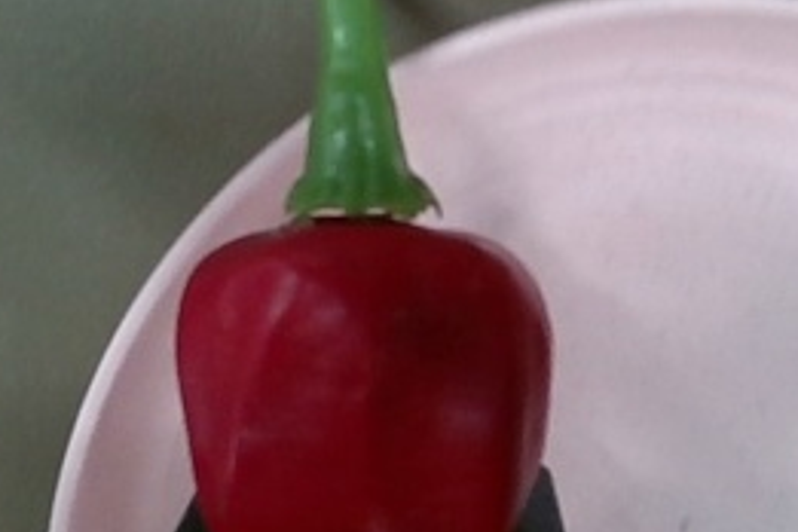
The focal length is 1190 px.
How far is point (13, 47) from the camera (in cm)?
19.7
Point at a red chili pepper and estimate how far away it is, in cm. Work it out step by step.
Position in the image: (365, 353)
Opposite edges: (178, 348), (548, 348)
Apparent span = 548 - 178 = 370 px
Actual span ≈ 3.9 cm
Distance = focal length * actual span / apparent span = 1190 * 3.9 / 370 = 12.5 cm
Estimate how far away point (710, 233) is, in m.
0.20
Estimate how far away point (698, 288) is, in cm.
19.8
